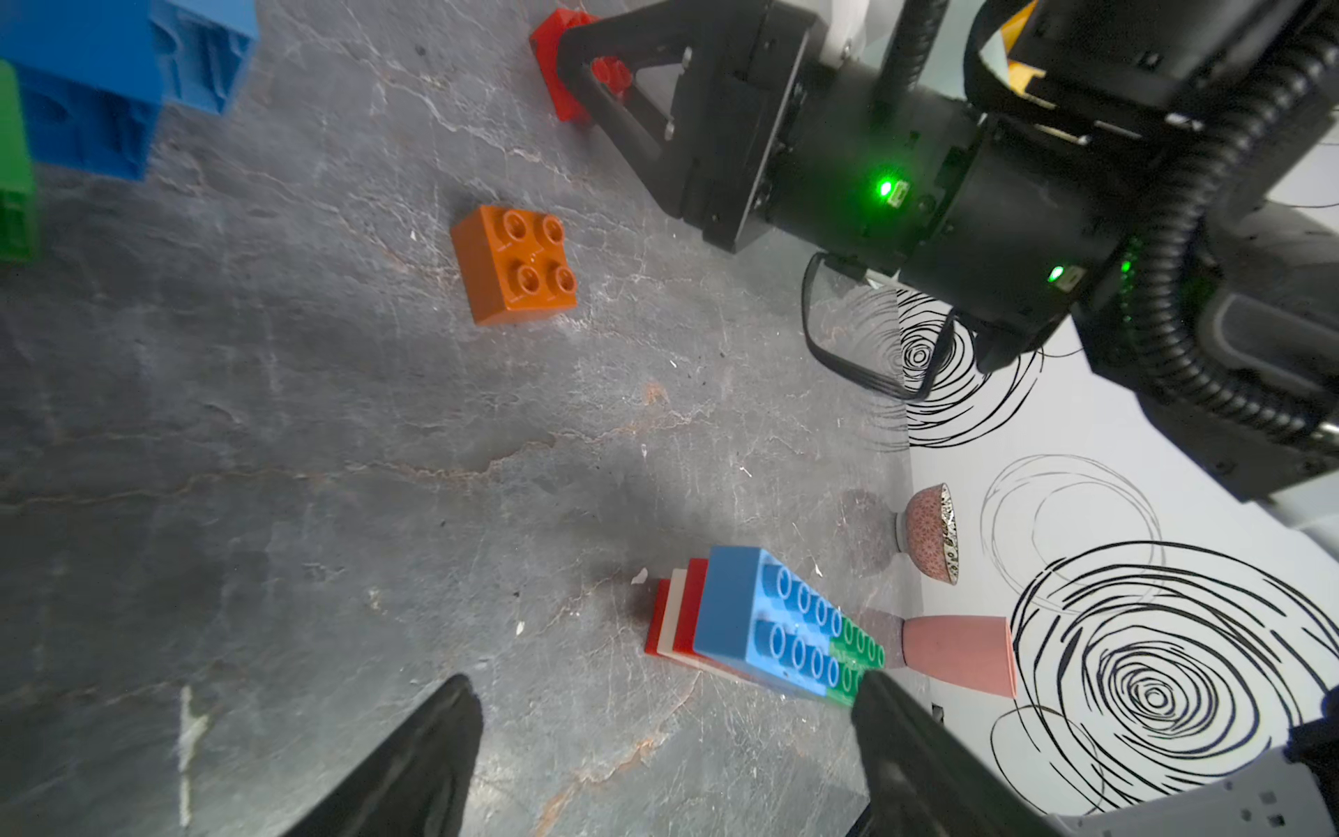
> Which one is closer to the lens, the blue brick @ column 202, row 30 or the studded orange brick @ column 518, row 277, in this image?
the blue brick
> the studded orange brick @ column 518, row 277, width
36 millimetres
